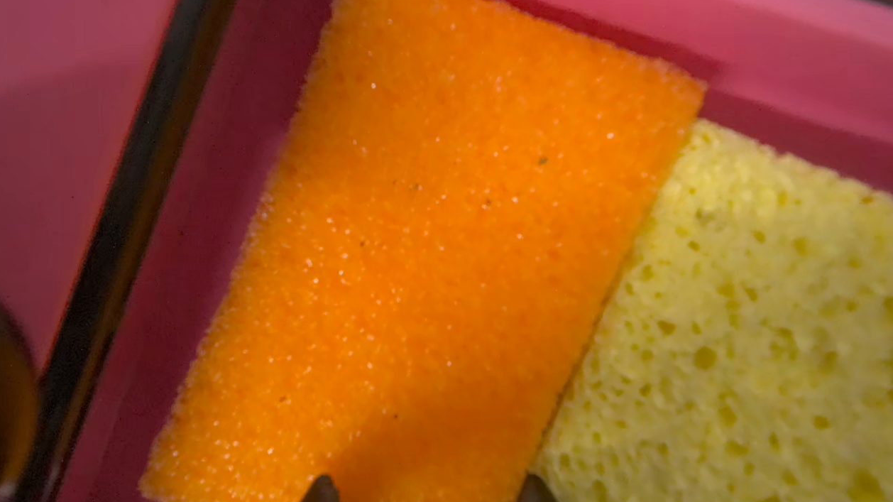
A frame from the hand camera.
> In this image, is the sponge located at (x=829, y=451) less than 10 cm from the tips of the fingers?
yes
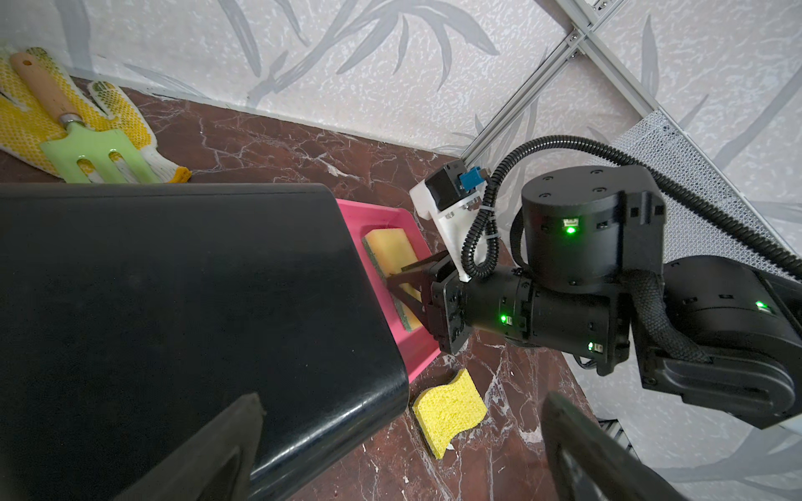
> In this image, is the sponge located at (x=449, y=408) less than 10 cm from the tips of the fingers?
no
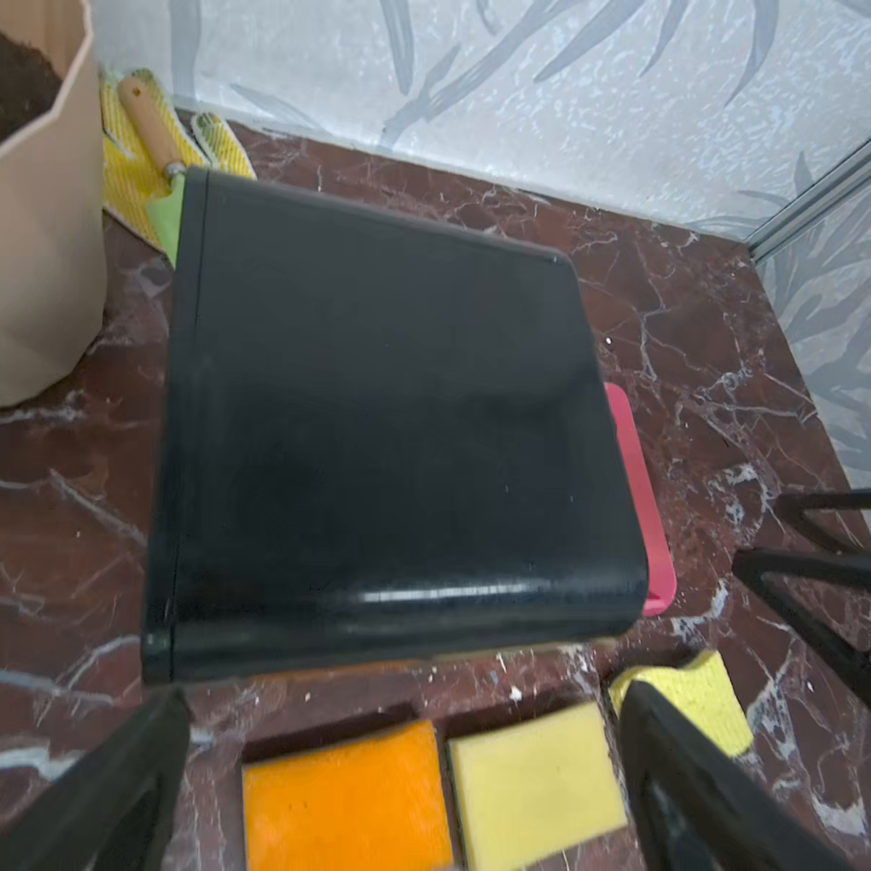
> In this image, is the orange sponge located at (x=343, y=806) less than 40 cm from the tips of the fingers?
yes
